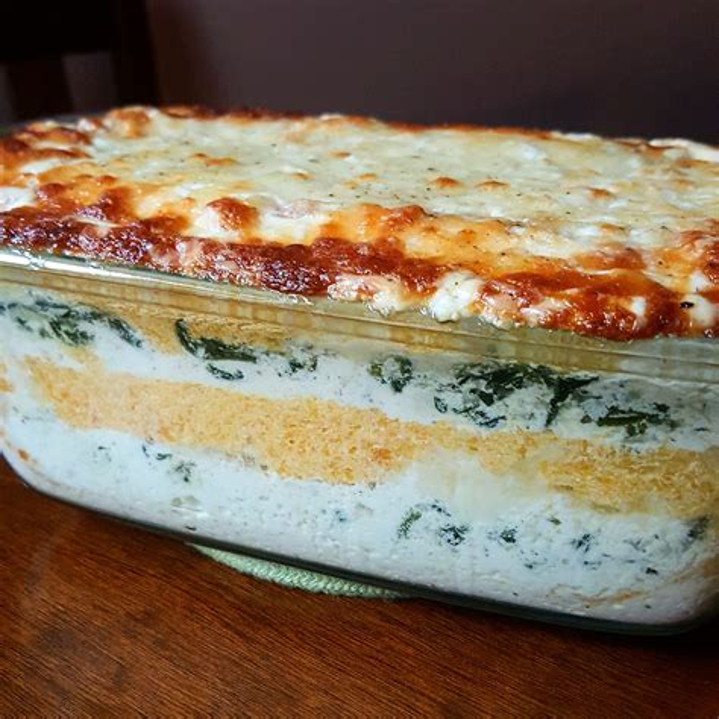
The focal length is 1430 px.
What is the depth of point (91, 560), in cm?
44.4
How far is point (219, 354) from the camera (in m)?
0.400
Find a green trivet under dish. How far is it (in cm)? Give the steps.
Position in the image: (298, 577)
Edge pixels: (194, 548), (405, 598)
Apparent size = √((405 - 194)² + (598 - 548)²) = 217 px
Actual size ≈ 6.5 cm
Depth = focal length × actual size / apparent size = 1430 × 6.5 / 217 = 42.8 cm
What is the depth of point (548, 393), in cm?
37.1
